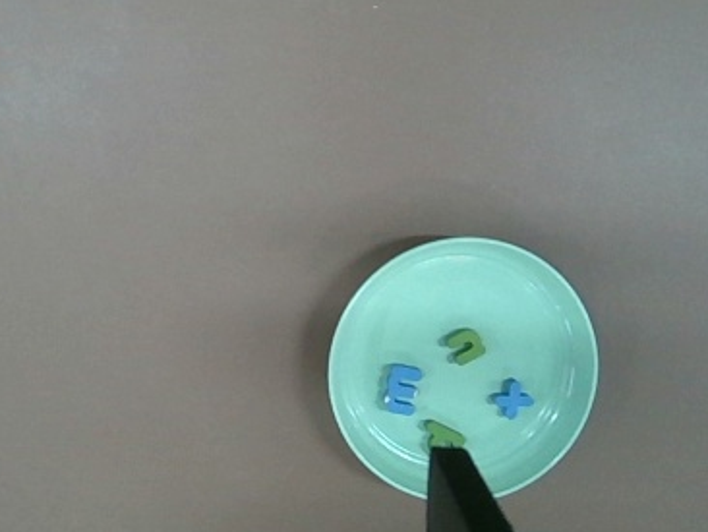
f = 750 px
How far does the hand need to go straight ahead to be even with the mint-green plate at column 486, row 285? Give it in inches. 15.7 in.
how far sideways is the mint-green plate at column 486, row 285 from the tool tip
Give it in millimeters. 185 mm to the right.
